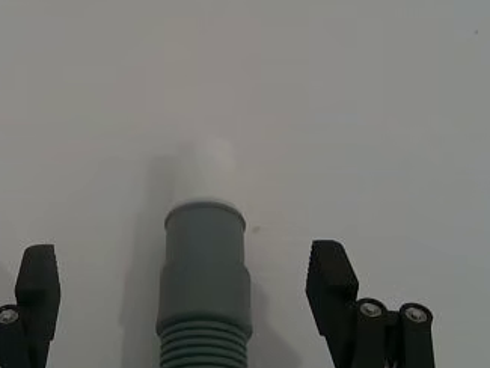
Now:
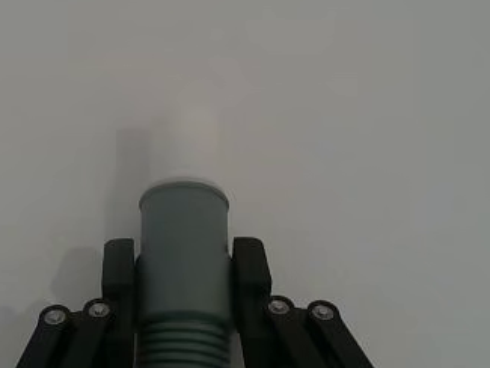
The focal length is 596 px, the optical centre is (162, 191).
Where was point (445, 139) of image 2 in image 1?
[461, 180]
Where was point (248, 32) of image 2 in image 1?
[282, 83]
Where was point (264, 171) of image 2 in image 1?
[298, 206]
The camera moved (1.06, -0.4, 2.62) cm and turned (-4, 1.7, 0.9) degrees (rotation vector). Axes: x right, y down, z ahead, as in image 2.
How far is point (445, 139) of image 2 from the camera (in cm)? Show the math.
Match in image 1: (461, 180)
Lens distortion: small
Corrected for the turn = (461, 180) rotated by (4, -1.7, -0.9) degrees = (440, 134)
Shift in x = 440 − 445 = -5 px, too small to triangulate
Depth by eye ≈ 20.9 cm
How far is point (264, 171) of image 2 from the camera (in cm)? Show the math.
Match in image 1: (298, 206)
Lens distortion: small
Corrected for the turn = (298, 206) rotated by (4, -1.7, -0.9) degrees = (280, 162)
Shift in x = 280 − 264 = 16 px
Pixels from centre = 280 − 162 = 118 px
Depth = (focal length × move right − pixels from centre × move ahead) ÷ shift = (596 × 1.06 − 118 × 2.62) ÷ 16 = (631.76 − 309.16) ÷ 16 = 322.6 ÷ 16 = 20.2 cm
